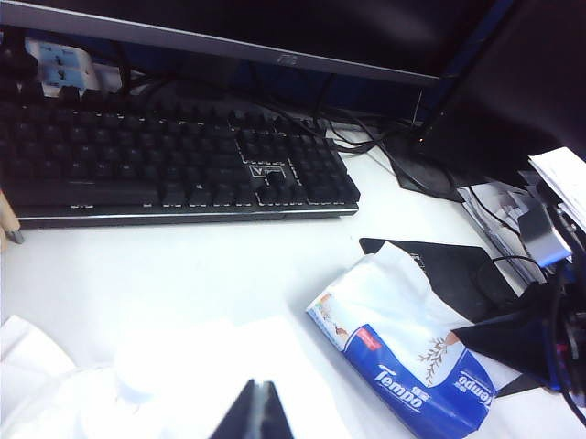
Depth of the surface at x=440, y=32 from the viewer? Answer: 21.0 inches
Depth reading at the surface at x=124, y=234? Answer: 14.1 inches
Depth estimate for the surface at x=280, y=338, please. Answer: 14.1 inches
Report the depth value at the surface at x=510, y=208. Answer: 27.3 inches
